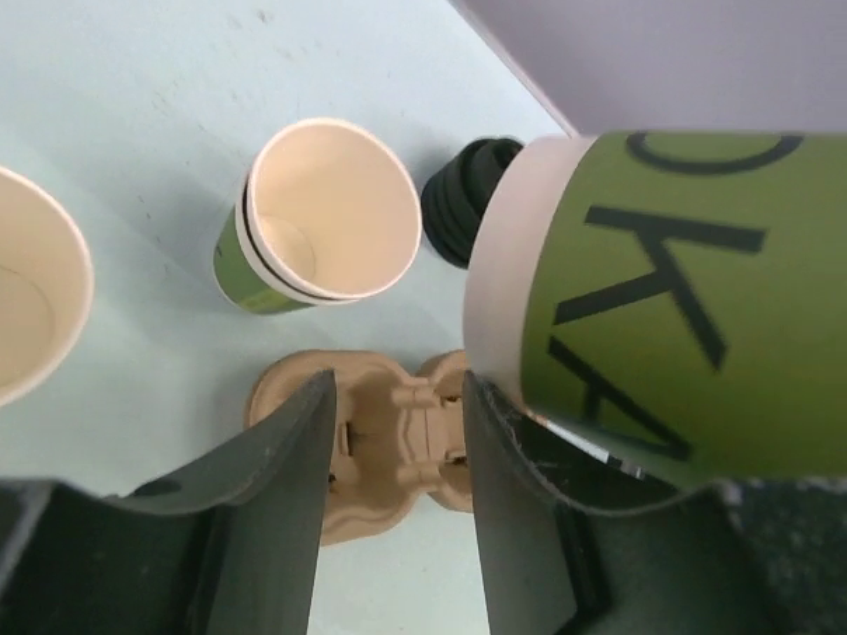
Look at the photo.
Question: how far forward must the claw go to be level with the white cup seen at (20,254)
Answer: 3.7 inches.

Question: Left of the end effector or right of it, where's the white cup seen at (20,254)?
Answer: Left.

